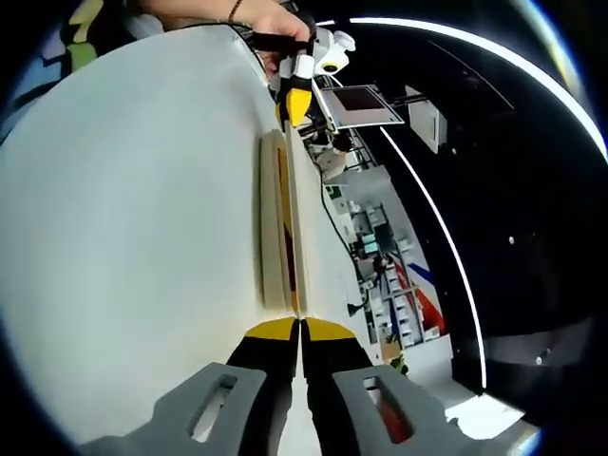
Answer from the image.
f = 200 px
Is the desk at <134, 218> in excess of 0.04 metres from the lens? Reply YES or NO. YES
Quick one: depth of the spot at pixel <409, 320>? Answer in meters. approximately 3.86 metres
what is the distance from camera to the spot at pixel <415, 265> minus the distance to the spot at pixel <180, 187>
Answer in meters. approximately 4.41 metres
How far off is the spot at pixel <335, 340> from whoever took this picture? Answer in meters. approximately 0.08 metres
What's the straight distance from the spot at pixel <409, 320> over to the desk at <134, 218>? Answer in meters. approximately 5.11 metres
